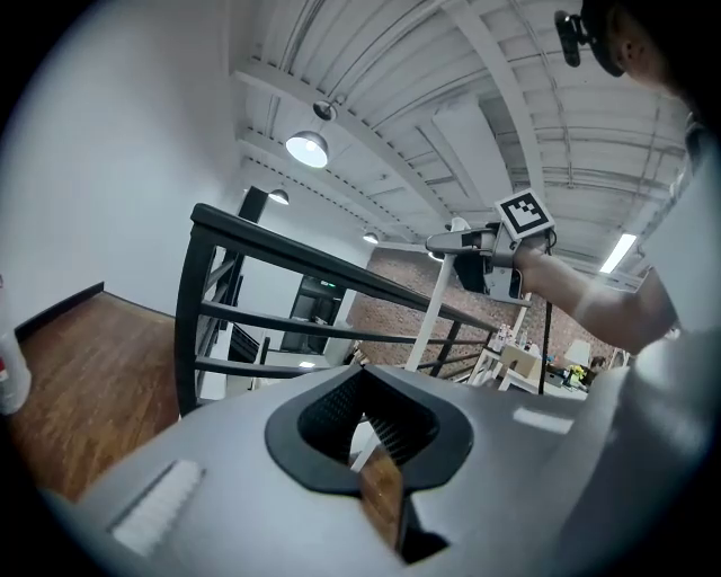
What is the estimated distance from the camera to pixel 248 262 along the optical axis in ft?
15.440

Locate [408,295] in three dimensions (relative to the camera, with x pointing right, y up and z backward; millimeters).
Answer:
(197, -50, -715)

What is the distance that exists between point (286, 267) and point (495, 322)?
4.345 meters

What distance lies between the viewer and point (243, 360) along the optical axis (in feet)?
13.786

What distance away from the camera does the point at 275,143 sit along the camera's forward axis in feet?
9.364

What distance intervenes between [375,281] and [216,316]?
491 millimetres

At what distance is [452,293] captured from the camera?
4.270 m

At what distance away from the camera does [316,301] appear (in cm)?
671.5

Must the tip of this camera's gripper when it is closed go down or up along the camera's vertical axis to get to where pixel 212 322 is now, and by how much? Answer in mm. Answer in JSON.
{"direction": "down", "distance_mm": 178}

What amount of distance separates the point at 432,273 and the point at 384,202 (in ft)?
8.141

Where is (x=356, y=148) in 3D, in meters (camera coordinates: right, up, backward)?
(-0.104, 2.425, -2.569)

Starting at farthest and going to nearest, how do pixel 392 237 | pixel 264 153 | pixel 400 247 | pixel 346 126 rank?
pixel 392 237
pixel 400 247
pixel 264 153
pixel 346 126

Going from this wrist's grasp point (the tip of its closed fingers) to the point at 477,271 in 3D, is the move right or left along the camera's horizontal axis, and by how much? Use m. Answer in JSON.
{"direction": "right", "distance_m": 0.193}

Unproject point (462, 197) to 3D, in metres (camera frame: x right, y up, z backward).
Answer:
(1.902, 1.646, -2.776)

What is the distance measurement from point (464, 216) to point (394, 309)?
349.1 cm

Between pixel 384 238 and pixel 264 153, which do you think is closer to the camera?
pixel 264 153

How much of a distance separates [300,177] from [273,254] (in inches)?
212.22

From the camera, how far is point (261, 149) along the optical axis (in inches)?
108.49

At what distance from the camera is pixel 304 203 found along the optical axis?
5211 mm

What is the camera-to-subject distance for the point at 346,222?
624.2 centimetres

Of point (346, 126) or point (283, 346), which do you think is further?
point (283, 346)

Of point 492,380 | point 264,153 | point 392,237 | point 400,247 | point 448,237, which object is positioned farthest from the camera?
point 392,237

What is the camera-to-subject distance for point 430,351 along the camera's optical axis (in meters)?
4.224

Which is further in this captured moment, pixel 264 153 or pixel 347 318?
pixel 347 318

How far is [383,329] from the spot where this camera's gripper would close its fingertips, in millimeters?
5889

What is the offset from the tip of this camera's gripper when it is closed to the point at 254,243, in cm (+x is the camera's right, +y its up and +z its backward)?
(-27.5, 15.3, -26.4)

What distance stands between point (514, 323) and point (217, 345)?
15.660 feet
